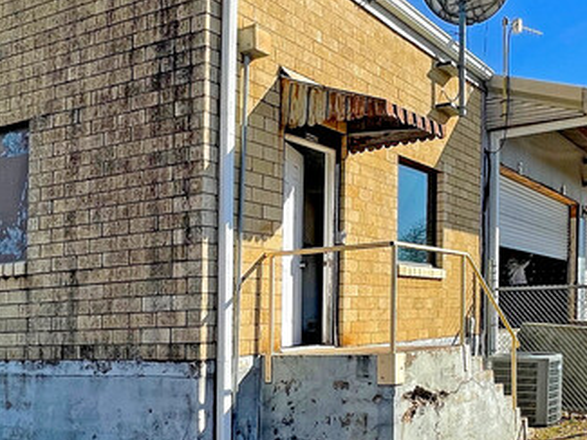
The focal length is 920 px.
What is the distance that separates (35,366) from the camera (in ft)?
26.3

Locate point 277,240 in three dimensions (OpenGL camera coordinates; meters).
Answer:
(-0.14, -0.18, -7.95)

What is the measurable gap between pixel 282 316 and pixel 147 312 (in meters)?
1.34

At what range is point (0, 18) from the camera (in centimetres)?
870

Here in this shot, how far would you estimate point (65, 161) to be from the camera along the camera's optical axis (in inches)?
315

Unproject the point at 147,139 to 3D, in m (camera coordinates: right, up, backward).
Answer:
(-1.18, 0.65, -7.43)

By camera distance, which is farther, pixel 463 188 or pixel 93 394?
pixel 463 188

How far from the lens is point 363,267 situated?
30.3 ft

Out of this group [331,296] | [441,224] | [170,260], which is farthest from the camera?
[441,224]

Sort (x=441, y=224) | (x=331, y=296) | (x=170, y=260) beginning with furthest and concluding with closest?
(x=441, y=224), (x=331, y=296), (x=170, y=260)

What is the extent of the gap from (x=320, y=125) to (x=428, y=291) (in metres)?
3.33

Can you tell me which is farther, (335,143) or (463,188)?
(463,188)

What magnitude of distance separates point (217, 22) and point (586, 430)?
22.6ft

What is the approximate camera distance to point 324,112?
7757 mm

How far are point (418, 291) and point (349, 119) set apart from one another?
3.21m

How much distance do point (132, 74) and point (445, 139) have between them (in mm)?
4647

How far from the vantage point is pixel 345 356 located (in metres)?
7.11

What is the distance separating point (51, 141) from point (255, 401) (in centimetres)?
291

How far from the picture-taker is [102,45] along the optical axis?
25.7 ft

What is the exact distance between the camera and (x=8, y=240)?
8.52 m

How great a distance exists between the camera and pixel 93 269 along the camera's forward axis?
7687 mm

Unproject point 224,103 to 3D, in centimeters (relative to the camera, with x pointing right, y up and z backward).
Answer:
(-54, 92, -724)

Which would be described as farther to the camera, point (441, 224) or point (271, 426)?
point (441, 224)
